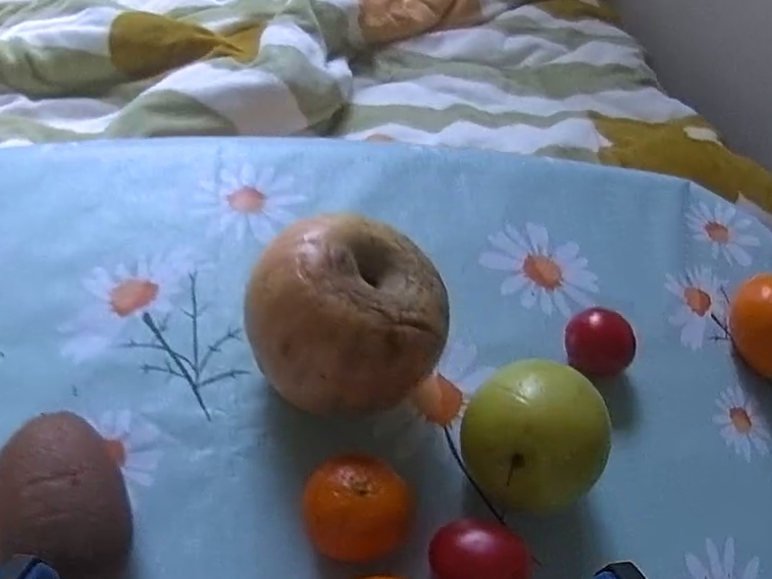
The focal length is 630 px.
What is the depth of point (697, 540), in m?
0.226
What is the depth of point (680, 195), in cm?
34.6
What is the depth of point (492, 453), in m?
0.201
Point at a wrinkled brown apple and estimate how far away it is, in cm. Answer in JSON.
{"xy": [344, 301], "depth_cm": 18.8}
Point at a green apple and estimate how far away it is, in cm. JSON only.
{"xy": [536, 429], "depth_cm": 19.2}
